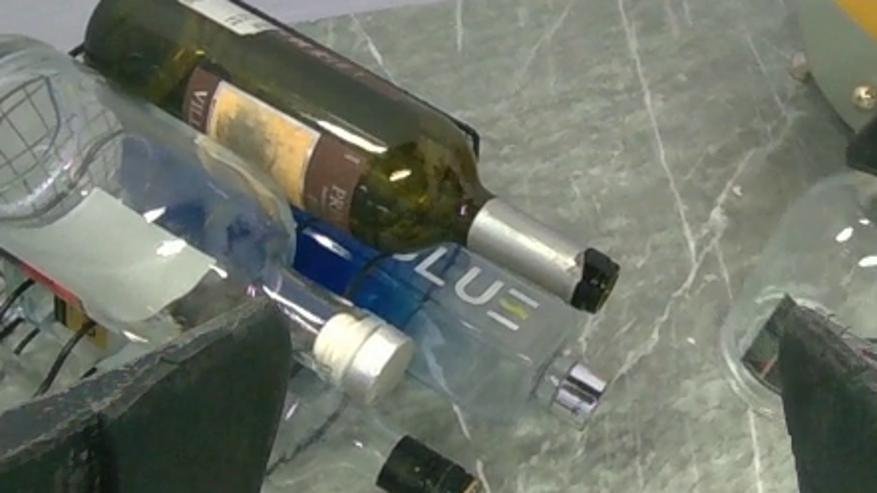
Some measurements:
Q: Sweeping right in the camera image, does the gripper travel away from or toward the dark green wine bottle at pixel (x=366, y=156)?
A: away from
Q: A vertical line sweeps across the photo from left to right. Which does it reach last, the dark green wine bottle at pixel (x=366, y=156) or the small bottle at pixel (x=32, y=152)?
A: the dark green wine bottle
